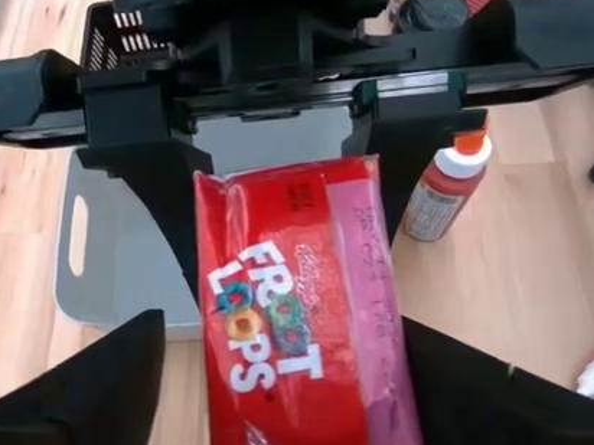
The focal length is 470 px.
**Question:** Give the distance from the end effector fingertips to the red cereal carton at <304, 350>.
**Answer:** 23 mm

